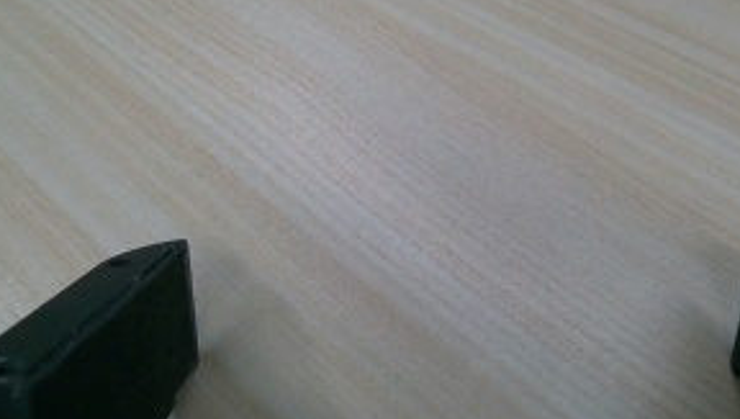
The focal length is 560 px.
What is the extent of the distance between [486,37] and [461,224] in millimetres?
50

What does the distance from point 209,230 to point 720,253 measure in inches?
3.88

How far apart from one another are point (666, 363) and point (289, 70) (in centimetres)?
9.8

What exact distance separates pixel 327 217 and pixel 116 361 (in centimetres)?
5.4

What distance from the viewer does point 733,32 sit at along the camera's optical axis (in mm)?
127

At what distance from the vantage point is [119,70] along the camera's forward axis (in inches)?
5.18

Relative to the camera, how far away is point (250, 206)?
0.113m

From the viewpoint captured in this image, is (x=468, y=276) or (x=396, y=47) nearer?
(x=468, y=276)

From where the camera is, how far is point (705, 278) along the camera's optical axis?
0.100 meters

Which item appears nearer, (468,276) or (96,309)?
(96,309)

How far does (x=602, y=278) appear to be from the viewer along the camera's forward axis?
10.1cm

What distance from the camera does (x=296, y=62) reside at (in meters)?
0.130

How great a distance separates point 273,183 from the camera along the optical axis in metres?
0.115

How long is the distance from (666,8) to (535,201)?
6.6 cm

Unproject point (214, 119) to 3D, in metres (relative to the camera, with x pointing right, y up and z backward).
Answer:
(-0.033, 0.019, -0.123)

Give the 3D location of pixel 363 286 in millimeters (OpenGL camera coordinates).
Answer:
(-1, -14, -103)

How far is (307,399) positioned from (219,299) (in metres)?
0.025

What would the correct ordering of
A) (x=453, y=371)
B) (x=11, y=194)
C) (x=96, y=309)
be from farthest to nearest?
1. (x=11, y=194)
2. (x=453, y=371)
3. (x=96, y=309)

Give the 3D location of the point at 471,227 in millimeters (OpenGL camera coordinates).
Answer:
(20, -3, -108)

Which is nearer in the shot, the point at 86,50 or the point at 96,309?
the point at 96,309

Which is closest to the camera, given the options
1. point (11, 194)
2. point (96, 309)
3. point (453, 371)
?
point (96, 309)

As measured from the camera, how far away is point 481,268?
104 mm

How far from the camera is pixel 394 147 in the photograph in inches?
4.61
